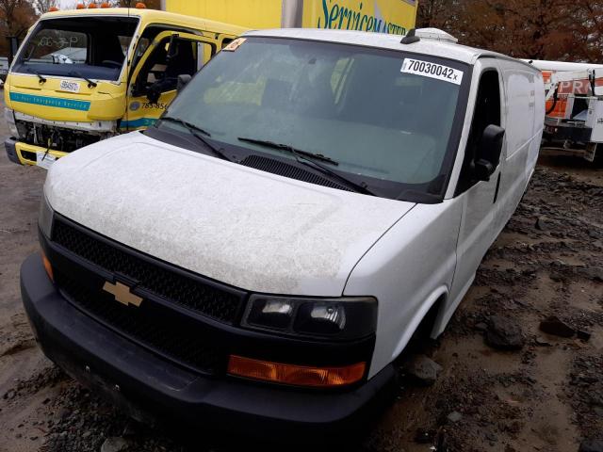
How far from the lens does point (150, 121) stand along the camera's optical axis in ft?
19.3

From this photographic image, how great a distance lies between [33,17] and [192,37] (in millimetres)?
40781

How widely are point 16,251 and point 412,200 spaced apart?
3.91m

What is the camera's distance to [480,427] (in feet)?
9.77

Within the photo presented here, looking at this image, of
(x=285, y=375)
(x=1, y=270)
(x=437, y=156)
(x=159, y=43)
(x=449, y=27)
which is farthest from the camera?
(x=449, y=27)

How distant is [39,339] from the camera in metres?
2.55

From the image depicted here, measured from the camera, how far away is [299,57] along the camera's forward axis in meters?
3.24

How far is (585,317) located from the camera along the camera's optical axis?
4434mm

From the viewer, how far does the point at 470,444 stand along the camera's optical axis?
2.83 m

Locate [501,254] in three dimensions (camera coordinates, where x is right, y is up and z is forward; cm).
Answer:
(226, -32, 577)

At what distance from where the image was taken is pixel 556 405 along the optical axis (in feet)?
10.7

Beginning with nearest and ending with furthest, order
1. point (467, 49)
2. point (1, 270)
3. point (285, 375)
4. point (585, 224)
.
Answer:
1. point (285, 375)
2. point (467, 49)
3. point (1, 270)
4. point (585, 224)

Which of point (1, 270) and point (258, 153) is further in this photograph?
point (1, 270)

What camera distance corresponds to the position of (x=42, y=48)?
256 inches

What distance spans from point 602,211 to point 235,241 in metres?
8.09

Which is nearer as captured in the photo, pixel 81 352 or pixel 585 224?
pixel 81 352

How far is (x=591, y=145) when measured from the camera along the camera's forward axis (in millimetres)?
11602

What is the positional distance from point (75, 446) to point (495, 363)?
2745mm

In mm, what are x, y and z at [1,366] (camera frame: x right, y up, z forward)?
(-1838, -863, 3139)

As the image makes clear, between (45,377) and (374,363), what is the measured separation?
2084 mm

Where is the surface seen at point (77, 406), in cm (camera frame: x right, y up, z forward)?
(-123, -100, 283)

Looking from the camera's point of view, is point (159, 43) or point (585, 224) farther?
point (585, 224)

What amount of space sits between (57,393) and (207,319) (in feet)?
4.97
